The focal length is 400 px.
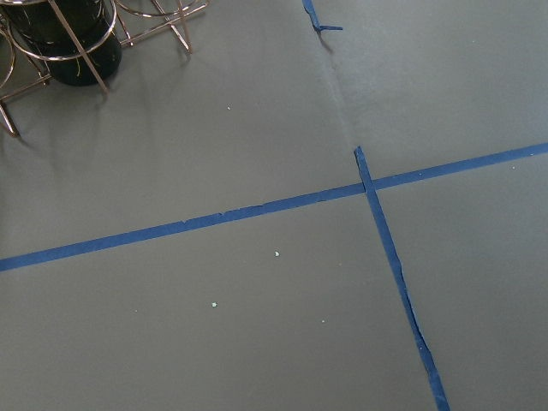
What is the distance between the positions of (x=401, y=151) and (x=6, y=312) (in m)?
0.365

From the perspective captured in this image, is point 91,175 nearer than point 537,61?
Yes

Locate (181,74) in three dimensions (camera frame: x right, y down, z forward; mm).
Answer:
(-91, -129, 387)

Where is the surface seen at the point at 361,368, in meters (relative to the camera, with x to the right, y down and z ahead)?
(0.069, 0.128, 0.317)

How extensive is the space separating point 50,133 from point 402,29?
0.364m

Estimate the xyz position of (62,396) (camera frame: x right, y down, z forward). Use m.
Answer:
(-0.160, 0.142, 0.300)

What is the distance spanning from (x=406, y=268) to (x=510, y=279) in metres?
0.093

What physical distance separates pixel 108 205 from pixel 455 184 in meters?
0.314

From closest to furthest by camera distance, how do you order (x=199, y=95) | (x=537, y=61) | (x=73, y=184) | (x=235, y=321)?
(x=235, y=321) < (x=73, y=184) < (x=199, y=95) < (x=537, y=61)

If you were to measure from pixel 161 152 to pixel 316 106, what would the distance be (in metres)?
0.153

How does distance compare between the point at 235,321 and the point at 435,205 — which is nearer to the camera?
the point at 235,321

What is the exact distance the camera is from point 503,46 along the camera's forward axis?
0.422 m

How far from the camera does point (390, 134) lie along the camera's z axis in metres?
0.381

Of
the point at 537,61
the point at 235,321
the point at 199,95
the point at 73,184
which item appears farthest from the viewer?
the point at 537,61

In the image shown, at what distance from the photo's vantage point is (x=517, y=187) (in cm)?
37.3

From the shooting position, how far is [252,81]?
0.390 m

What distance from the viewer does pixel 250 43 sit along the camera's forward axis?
1.322ft

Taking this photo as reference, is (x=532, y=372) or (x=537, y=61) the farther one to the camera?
(x=537, y=61)

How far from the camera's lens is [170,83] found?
0.383 metres

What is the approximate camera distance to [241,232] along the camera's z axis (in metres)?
0.344

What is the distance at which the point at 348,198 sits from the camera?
14.15 inches

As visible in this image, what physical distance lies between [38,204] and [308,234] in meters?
0.234

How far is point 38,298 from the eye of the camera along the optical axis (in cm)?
31.9
